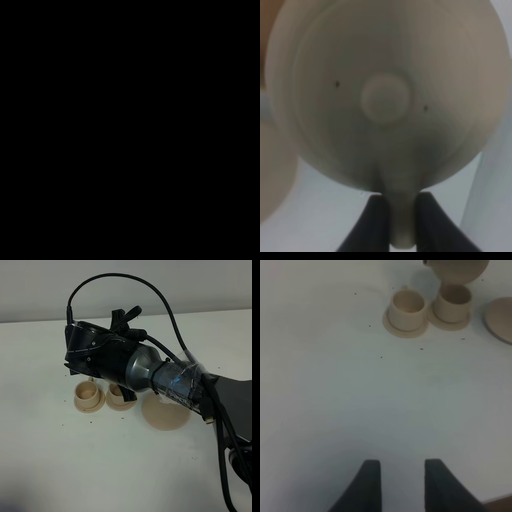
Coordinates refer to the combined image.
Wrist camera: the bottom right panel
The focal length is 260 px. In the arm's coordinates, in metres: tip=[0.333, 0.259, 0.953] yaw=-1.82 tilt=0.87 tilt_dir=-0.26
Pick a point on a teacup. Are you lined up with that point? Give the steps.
Teacup: at (452, 302)
Where the gripper would land if it went straight down: (389, 499)
Gap right in the picture ≈ 0.108 m
Gap up in the picture ≈ 0.315 m
Picture right, in the arm's axes = (cos(yaw), sin(yaw)) = (cos(-1.82), sin(-1.82)) = (-0.247, -0.969)
Picture up, in the arm's axes = (-sin(yaw), cos(yaw)) = (0.969, -0.247)
Move = gap right · picture right + gap up · picture up = 0.108 · (-0.247, -0.969) + 0.315 · (0.969, -0.247) = (0.279, -0.182) m
Goal = tip + move = (0.333, 0.259) + (0.279, -0.182) = (0.612, 0.077) m
Length of the move = √(0.279² + (-0.182)²) = 0.333 m
Lined up (within 0.02 m)? 0.333 ≥ 0.02, so no
